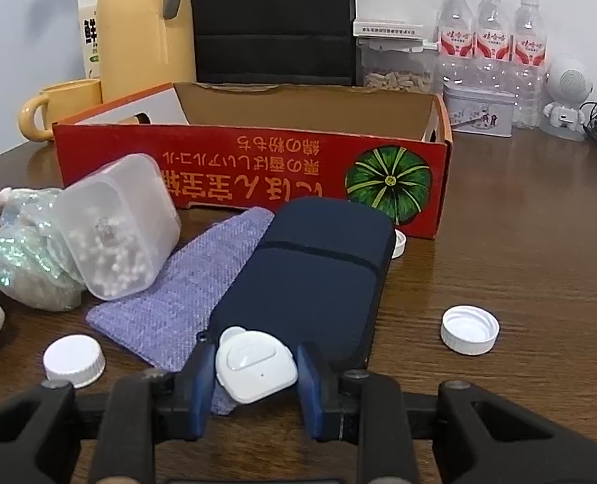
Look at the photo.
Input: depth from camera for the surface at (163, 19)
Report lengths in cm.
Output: Somewhere near 54.1 cm.
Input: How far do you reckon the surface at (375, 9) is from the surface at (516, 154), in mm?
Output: The distance is about 352 mm.
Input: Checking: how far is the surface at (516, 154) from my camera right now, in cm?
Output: The surface at (516, 154) sits about 54.4 cm away.
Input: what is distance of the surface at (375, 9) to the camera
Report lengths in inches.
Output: It's about 27.7 in away.
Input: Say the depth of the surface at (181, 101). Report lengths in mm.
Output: Depth: 562 mm.
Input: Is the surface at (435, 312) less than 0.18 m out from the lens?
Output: No
